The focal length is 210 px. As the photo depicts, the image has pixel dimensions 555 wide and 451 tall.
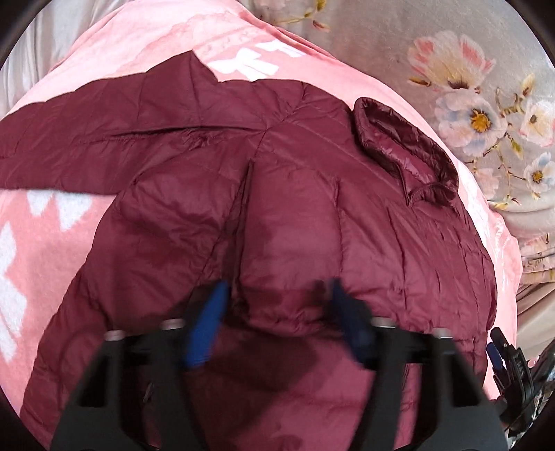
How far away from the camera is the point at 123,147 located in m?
0.133

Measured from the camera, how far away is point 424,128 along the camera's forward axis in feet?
1.229

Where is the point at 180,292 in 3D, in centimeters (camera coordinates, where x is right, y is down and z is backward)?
(-5.3, 3.7, -10.4)

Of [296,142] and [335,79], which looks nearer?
[296,142]

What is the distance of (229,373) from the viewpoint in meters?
0.091

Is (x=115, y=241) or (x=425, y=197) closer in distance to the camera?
(x=115, y=241)

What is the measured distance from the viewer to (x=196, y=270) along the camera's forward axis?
114mm

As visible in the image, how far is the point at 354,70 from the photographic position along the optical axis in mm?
379

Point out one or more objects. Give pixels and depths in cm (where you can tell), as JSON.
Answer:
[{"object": "dark red quilted jacket", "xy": [284, 194], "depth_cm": 13.8}, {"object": "pink blanket", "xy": [45, 243]}]

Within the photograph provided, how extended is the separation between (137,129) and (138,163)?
40 millimetres

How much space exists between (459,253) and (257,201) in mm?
286

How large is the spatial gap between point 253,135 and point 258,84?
0.388 feet

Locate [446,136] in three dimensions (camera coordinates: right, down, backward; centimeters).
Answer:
(45.7, -24.0, -40.4)

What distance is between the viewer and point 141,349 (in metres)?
0.057

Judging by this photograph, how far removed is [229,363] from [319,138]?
21.6cm

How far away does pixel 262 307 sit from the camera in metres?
0.102

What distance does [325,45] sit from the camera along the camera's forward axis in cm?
36.2

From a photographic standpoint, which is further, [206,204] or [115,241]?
[206,204]
